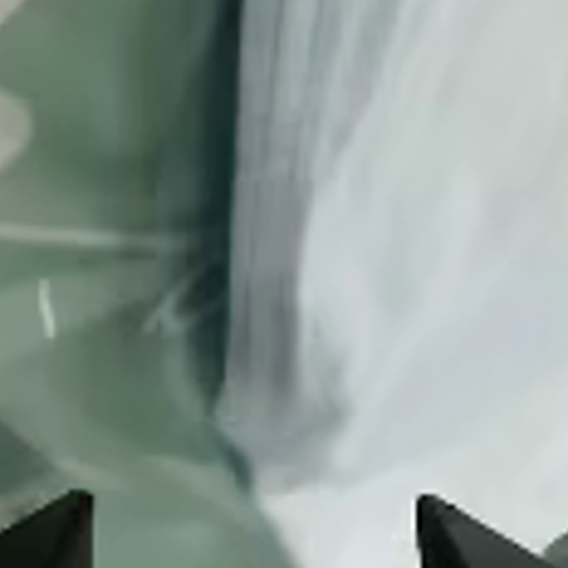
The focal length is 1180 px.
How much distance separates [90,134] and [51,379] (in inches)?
1.55

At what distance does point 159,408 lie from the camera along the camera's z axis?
0.610 feet

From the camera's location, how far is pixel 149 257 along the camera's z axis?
0.542 feet

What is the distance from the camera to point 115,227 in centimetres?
15.7

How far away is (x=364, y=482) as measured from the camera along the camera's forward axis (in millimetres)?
261

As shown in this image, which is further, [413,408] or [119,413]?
[413,408]

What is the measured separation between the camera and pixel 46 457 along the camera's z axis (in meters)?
0.173

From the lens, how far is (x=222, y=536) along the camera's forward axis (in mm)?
225

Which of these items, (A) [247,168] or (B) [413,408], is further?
(B) [413,408]

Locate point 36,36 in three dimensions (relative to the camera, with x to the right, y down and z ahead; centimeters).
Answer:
(-2.8, -2.8, 13.3)

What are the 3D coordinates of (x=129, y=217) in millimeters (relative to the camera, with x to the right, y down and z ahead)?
(-21, -9, 158)

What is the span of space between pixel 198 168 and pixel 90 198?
0.72 inches

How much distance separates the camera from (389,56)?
183 millimetres

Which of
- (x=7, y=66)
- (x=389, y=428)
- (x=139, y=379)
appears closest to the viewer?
(x=7, y=66)

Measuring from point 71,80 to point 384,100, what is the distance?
64 millimetres

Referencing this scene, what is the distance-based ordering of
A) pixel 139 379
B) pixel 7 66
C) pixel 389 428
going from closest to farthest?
pixel 7 66, pixel 139 379, pixel 389 428

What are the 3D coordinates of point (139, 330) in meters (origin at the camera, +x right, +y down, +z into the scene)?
(-0.021, 0.007, 0.172)

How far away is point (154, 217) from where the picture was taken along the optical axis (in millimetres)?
161

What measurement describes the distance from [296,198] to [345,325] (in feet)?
0.131

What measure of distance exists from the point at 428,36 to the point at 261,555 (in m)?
0.113

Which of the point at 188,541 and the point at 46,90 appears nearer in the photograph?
the point at 46,90

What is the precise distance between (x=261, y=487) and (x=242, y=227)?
6.8cm

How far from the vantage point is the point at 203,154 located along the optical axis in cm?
16.2
